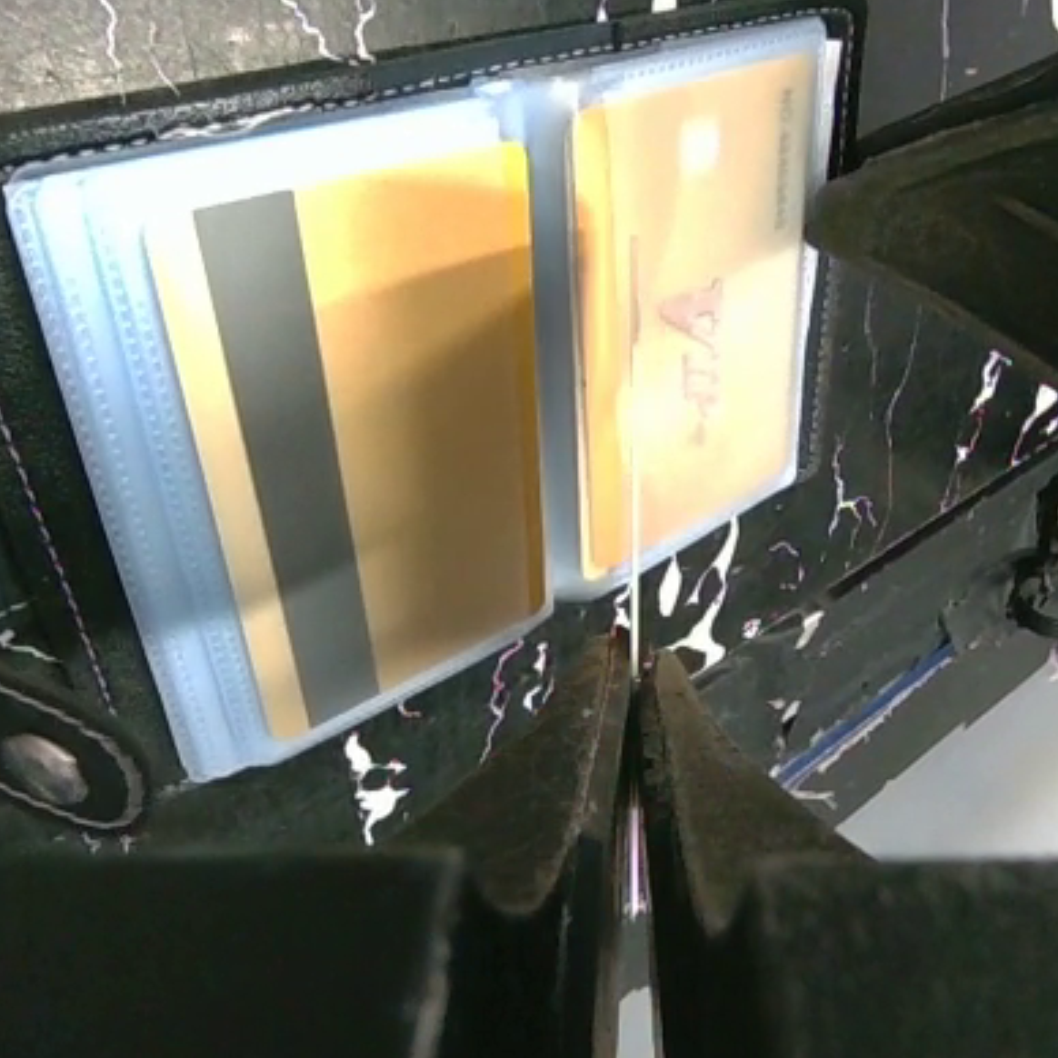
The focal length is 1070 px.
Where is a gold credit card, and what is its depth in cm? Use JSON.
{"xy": [693, 170], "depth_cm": 17.3}
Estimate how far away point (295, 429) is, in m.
0.15
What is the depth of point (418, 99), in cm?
14.2
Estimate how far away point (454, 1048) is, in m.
0.04
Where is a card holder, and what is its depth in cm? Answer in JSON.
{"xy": [249, 497], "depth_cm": 14.7}
